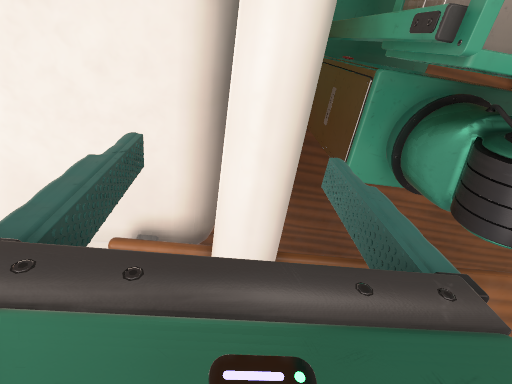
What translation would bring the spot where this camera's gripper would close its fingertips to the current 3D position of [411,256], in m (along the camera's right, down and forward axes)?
(0.073, 0.047, -0.093)

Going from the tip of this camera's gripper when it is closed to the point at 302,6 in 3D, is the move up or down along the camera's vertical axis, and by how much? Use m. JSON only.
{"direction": "up", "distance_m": 0.199}

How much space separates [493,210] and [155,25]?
56.1 cm

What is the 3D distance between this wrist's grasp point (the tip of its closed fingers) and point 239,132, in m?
0.230

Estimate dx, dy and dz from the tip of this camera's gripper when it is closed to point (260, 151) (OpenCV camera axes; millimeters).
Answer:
(19, -38, 220)

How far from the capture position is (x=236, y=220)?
485 millimetres

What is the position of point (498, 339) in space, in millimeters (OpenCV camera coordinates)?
(56, 34, 68)

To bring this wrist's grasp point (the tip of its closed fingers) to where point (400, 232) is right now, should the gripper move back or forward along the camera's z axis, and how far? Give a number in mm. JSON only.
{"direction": "back", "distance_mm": 80}

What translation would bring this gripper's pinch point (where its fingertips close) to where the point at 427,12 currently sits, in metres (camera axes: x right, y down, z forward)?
(0.180, -0.154, 0.078)

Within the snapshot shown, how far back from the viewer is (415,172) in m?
0.470

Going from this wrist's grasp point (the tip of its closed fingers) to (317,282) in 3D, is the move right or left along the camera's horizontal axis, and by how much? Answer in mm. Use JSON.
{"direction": "right", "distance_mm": 29}

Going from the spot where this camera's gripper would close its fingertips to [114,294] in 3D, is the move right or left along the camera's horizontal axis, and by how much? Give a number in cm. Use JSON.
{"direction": "left", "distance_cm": 1.8}

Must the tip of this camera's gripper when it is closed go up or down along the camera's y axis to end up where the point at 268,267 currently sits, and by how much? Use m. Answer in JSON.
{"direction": "down", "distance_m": 0.042}

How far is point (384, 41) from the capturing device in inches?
15.71

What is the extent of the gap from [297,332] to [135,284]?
0.123 feet

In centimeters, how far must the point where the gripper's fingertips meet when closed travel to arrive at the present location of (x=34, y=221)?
13.0

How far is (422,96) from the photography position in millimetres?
494

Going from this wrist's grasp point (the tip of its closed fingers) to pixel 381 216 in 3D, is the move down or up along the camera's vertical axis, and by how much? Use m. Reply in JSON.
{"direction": "down", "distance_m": 0.033}

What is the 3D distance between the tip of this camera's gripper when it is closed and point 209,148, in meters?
0.432

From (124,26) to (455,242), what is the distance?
1882 millimetres
